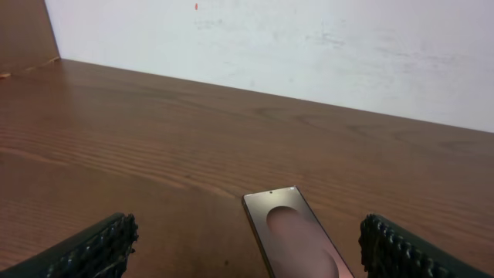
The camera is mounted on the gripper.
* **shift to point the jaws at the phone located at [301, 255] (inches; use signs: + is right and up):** [2.1, -5.7]
